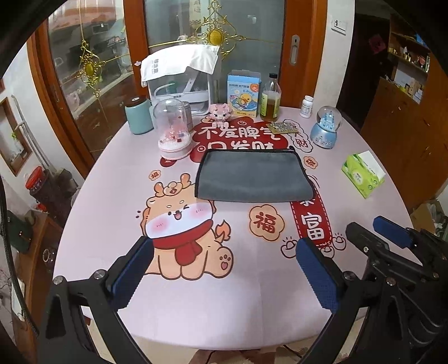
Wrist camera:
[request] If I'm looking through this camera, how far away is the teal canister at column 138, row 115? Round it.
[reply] 0.54 m
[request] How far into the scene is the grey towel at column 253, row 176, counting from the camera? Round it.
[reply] 0.44 m
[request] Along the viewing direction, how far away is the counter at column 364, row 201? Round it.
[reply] 0.39 m
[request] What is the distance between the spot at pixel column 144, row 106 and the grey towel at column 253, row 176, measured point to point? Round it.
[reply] 0.47 m
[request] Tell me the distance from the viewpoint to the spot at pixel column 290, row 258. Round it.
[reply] 0.32 m
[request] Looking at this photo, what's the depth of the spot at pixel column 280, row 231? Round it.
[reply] 0.36 m
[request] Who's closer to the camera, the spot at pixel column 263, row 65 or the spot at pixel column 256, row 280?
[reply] the spot at pixel column 256, row 280
